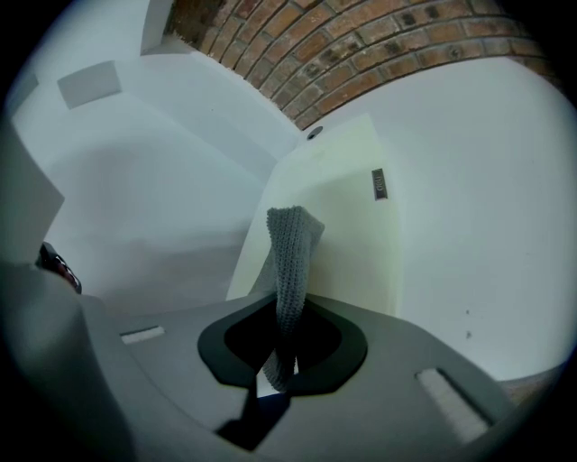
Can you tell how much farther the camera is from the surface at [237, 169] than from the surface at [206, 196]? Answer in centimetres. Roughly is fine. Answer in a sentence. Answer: The surface at [237, 169] is 7 centimeters farther back.
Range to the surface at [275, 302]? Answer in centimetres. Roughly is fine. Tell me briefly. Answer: Maybe 9 centimeters.
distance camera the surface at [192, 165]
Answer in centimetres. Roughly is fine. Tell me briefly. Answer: Roughly 38 centimeters.
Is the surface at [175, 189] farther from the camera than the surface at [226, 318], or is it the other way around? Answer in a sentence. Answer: It would be the surface at [175, 189].
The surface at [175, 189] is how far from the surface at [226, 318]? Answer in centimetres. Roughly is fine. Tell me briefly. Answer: Best guess: 47 centimeters.
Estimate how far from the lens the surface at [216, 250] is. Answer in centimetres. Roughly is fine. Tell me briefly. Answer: Roughly 44 centimeters.
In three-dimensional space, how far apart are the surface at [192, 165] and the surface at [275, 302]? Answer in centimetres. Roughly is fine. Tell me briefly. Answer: 51 centimeters
